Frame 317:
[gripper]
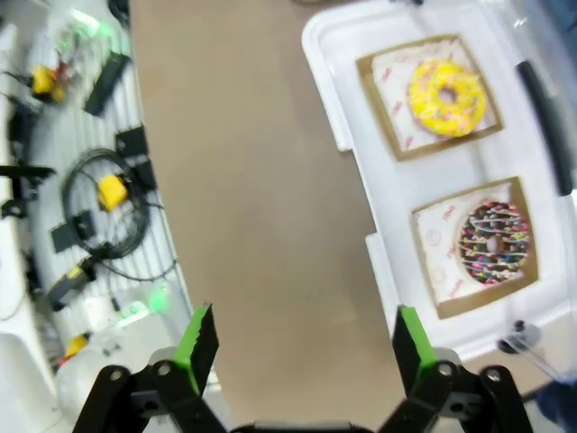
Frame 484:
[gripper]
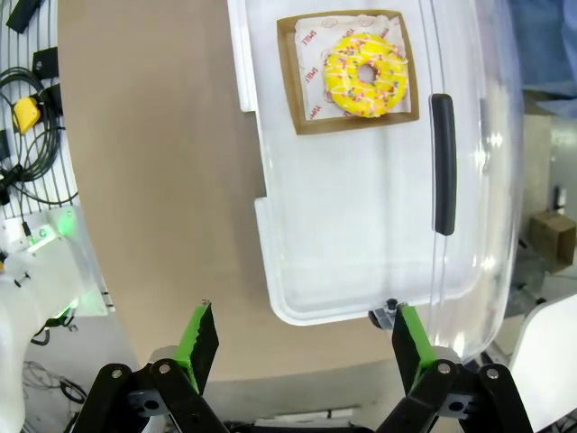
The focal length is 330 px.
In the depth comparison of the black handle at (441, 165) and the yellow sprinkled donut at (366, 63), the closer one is the black handle.
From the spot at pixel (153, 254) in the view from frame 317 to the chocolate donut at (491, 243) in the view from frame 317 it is 55.6 centimeters.
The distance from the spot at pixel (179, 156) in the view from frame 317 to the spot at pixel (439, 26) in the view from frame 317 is 38.2 centimeters.
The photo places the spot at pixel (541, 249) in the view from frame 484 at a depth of 138.4 centimeters.
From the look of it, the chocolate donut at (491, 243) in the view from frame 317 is 31.1 centimeters from the camera.
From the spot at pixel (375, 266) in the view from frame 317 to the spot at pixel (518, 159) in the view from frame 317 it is 22.7 centimeters.
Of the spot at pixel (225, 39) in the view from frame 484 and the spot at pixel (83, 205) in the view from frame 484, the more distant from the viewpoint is the spot at pixel (83, 205) in the view from frame 484.
